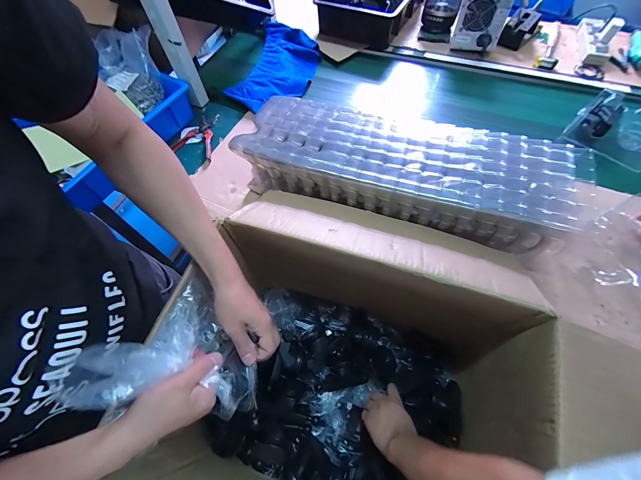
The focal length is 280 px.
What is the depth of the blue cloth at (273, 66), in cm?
84.0
